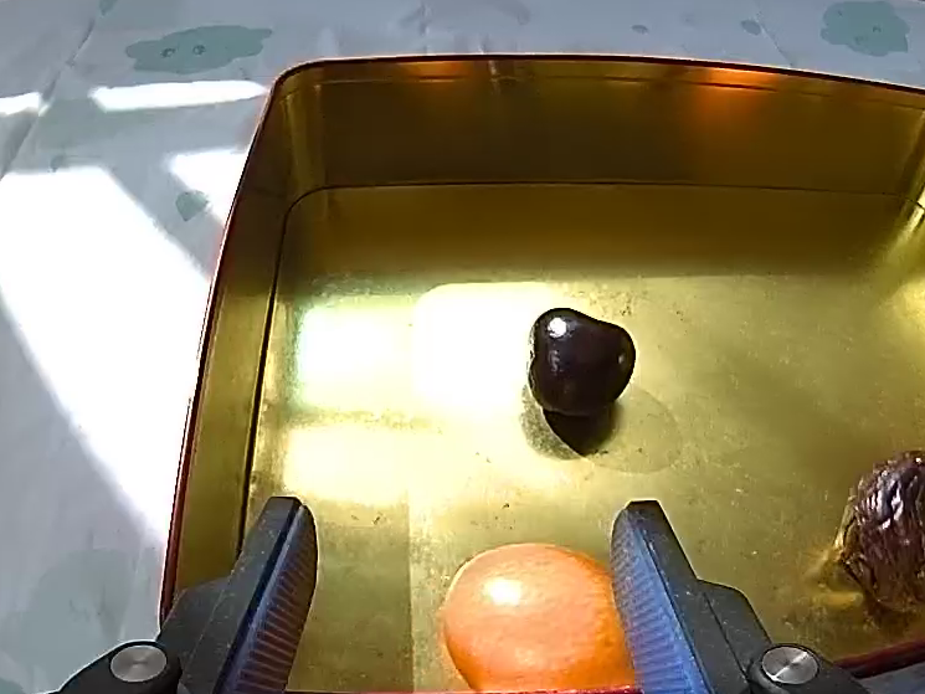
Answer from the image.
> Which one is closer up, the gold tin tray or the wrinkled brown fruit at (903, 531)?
the wrinkled brown fruit
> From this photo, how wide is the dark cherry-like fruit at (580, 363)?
2.5 centimeters
